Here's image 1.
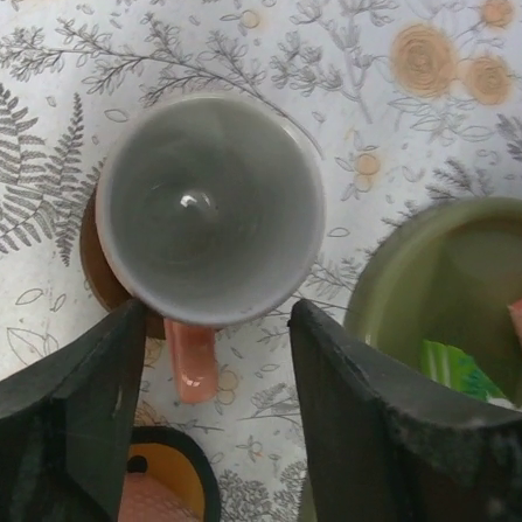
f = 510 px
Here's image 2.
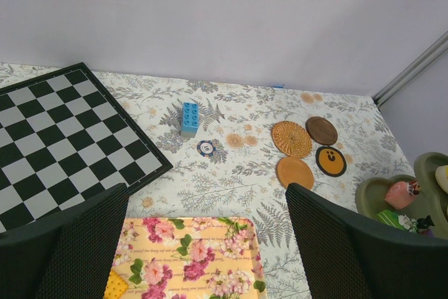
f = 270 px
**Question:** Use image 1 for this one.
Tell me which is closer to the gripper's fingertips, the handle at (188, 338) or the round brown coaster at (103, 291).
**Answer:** The handle.

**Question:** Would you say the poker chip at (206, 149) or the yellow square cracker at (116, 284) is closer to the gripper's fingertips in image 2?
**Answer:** The yellow square cracker.

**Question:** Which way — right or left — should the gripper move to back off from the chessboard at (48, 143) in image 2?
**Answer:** Right.

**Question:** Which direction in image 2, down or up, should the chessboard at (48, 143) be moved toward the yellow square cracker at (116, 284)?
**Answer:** Down.

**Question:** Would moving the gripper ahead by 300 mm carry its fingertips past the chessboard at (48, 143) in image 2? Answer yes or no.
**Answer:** Yes.

